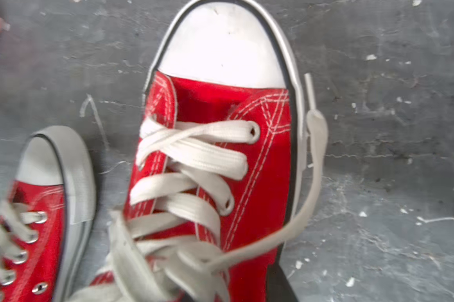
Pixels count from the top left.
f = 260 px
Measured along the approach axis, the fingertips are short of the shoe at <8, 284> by 70 millimeters.
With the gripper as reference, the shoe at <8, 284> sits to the left.
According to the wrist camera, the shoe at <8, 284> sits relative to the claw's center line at 112 millimeters down.
